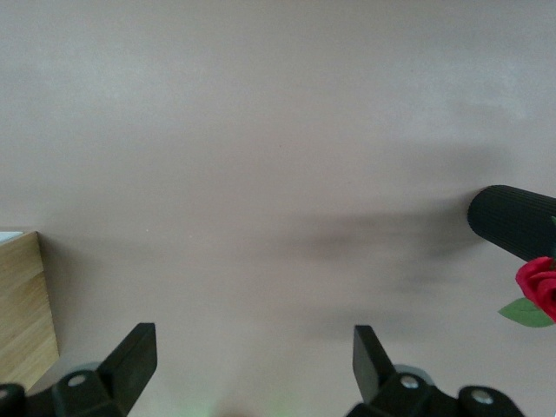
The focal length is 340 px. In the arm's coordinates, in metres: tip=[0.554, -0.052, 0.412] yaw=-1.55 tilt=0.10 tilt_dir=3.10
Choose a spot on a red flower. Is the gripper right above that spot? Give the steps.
Red flower: at (535, 277)
Going straight down, the gripper lands at: (272, 193)
Error right in the picture ≈ 0.196 m
Error up in the picture ≈ -0.009 m
Picture right, in the arm's axes = (cos(yaw), sin(yaw)) = (cos(-1.55), sin(-1.55)) = (0.021, -1.000)
Picture up, in the arm's axes = (-sin(yaw), cos(yaw)) = (1.000, 0.021)
Move = error right × picture right + error up × picture up = 0.196 × (0.021, -1.000) + (-0.009) × (1.000, 0.021) = (-0.005, -0.196) m
Target = tip + move = (0.554, -0.052) + (-0.005, -0.196) = (0.549, -0.248) m
Distance to move = √((-0.005)² + (-0.196)²) = 0.196 m
Lined up (within 0.02 m)? 0.196 ≥ 0.02, so no
